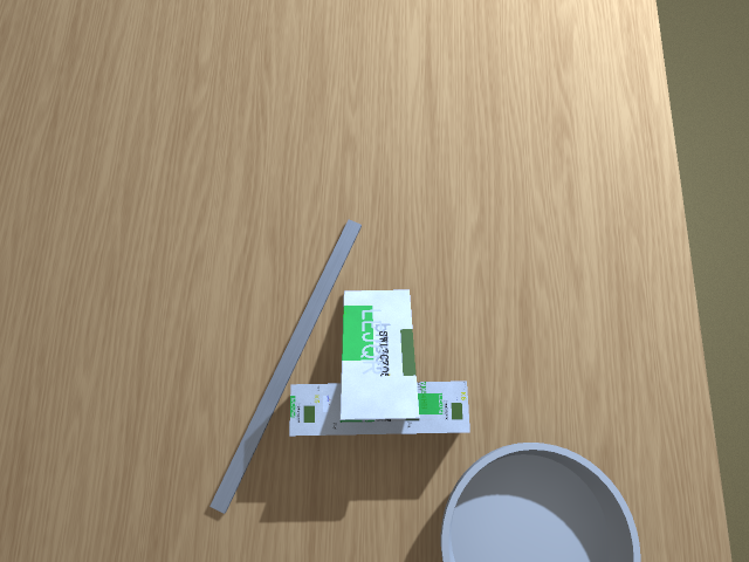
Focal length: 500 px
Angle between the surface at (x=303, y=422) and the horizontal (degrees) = 0°
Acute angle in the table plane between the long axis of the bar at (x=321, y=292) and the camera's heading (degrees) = 24°
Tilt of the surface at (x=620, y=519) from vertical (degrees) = 8°
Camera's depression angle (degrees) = 76°
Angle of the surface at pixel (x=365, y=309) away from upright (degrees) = 64°
